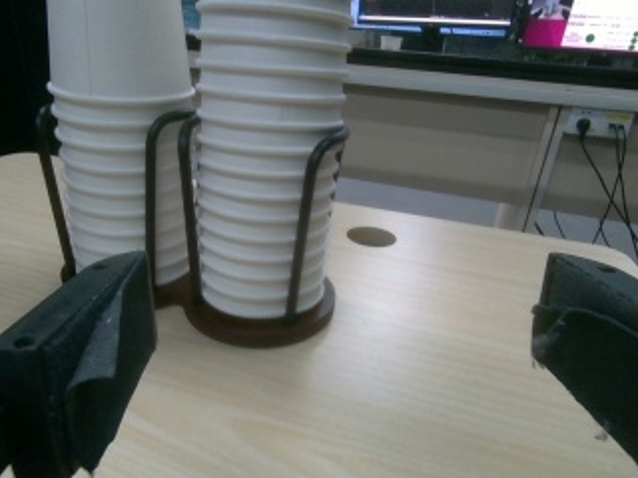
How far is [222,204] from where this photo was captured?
243mm

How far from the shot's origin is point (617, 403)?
7.3 cm

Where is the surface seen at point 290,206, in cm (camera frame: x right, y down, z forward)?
(-1.6, -1.8, 24.2)

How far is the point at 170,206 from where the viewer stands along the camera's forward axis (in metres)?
0.281

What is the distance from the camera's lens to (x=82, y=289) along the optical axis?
0.235 ft

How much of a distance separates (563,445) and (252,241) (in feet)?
0.625

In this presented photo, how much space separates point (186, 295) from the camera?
298 millimetres

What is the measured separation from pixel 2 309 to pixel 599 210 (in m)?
1.712

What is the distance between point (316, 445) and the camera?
8.17 inches

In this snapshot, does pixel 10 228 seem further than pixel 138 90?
Yes

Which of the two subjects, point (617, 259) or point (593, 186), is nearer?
point (617, 259)

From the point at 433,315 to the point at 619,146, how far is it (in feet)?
4.727

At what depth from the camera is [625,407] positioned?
0.072 meters

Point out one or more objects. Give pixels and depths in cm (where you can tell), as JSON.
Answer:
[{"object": "wire holder", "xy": [254, 325]}, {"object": "table", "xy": [437, 379], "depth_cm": 25.6}]

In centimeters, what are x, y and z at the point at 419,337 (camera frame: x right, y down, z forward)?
(6.7, 6.6, 29.1)

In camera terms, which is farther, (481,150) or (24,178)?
(481,150)

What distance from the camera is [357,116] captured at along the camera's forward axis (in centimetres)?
161.3

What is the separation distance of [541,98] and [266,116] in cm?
141.9
